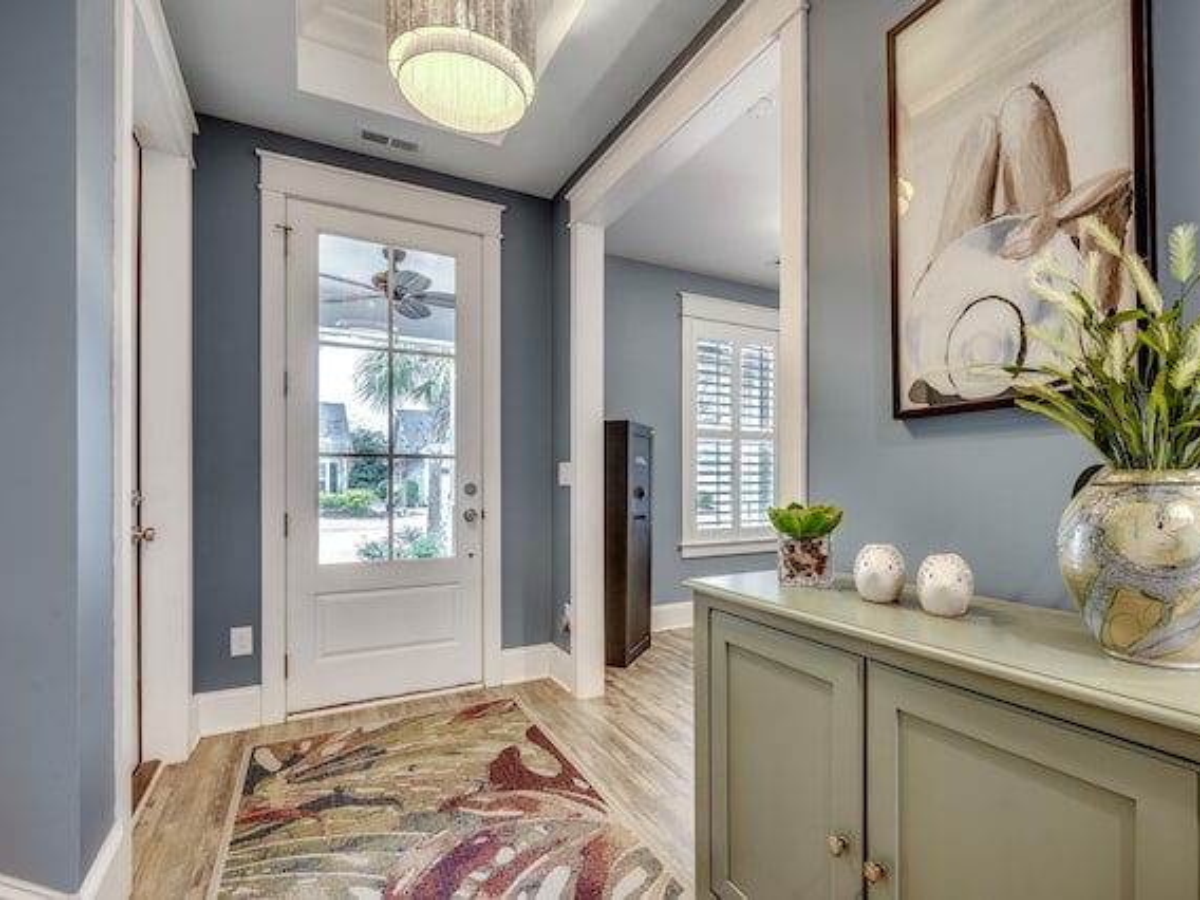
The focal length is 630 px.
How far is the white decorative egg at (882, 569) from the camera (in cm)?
122.2
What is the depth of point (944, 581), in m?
1.100
